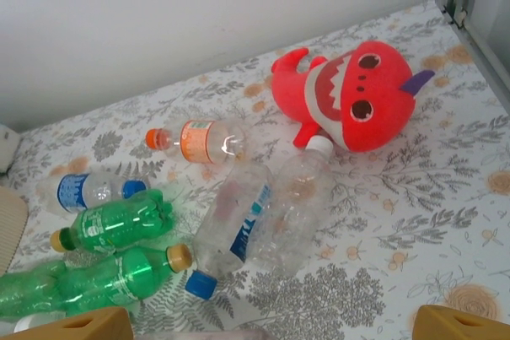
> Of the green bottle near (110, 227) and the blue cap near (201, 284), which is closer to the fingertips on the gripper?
blue cap
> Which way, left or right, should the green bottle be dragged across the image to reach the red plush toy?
right
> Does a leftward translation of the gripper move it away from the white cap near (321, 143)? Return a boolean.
true
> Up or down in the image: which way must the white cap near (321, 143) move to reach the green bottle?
down
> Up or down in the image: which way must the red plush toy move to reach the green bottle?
down
